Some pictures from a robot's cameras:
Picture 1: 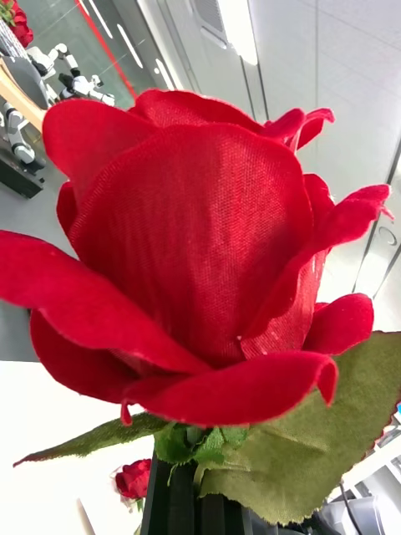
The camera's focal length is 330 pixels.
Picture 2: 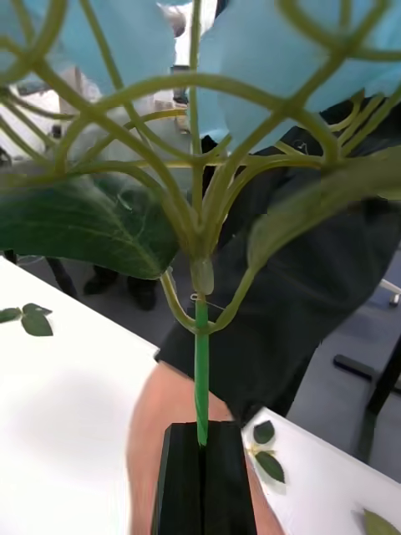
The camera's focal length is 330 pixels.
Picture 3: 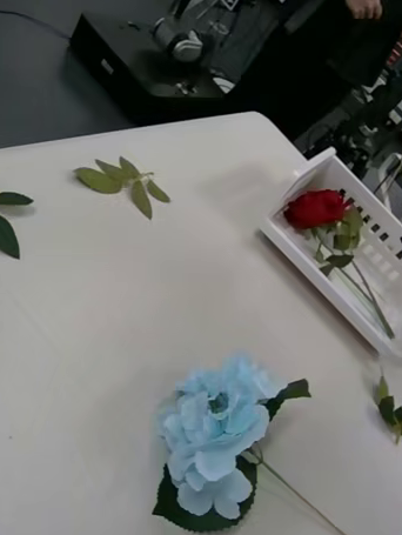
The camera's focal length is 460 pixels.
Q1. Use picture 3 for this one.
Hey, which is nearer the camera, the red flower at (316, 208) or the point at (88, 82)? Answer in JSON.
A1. {"answer": "red flower at (316, 208)"}

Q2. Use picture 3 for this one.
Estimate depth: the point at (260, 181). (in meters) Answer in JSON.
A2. {"answer_m": 0.94}

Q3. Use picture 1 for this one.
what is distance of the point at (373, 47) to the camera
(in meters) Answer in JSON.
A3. {"answer_m": 2.16}

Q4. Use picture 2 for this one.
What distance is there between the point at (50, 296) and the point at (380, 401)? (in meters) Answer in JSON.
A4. {"answer_m": 1.30}

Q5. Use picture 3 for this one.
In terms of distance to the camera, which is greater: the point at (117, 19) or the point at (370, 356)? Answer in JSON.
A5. {"answer": "point at (117, 19)"}

